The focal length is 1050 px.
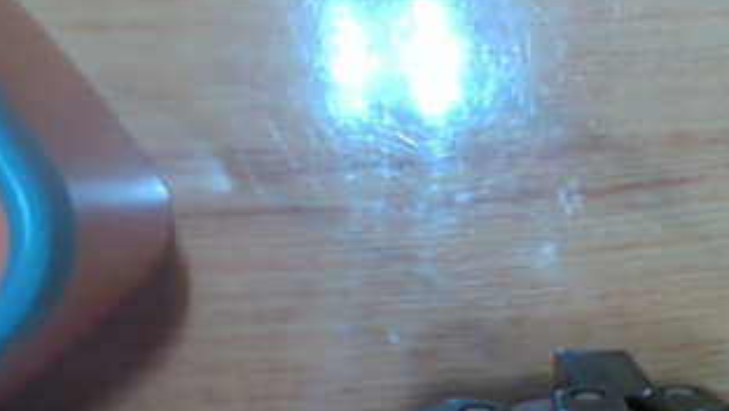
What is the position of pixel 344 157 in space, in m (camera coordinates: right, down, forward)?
(-0.007, -0.017, 0.376)

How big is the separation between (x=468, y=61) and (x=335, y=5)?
0.052 m

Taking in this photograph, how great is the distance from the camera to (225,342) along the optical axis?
37.9 cm

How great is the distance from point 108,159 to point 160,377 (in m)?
0.092

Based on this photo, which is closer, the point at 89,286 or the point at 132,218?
the point at 89,286

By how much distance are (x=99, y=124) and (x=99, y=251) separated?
7.9cm

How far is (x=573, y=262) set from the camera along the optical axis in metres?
0.371

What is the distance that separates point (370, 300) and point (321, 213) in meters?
0.035

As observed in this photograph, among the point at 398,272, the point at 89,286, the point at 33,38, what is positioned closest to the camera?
the point at 89,286

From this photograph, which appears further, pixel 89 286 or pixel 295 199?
pixel 295 199

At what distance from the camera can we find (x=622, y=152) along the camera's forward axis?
0.370 metres

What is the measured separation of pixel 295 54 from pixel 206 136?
4.3 cm

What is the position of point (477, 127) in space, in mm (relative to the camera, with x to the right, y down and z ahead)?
(40, -28, 373)

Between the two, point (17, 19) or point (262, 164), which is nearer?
point (17, 19)

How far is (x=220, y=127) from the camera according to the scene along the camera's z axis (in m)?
0.378

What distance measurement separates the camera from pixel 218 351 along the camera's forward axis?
37.9 centimetres

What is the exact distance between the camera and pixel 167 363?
380 millimetres

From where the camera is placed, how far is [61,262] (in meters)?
0.239

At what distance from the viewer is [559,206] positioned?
0.371 m

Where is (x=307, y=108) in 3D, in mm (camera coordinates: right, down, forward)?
(-20, -35, 377)

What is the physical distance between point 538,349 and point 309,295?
83mm

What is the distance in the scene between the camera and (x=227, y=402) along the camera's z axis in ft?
1.243

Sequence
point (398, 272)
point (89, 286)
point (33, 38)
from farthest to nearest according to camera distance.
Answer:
point (398, 272) → point (33, 38) → point (89, 286)
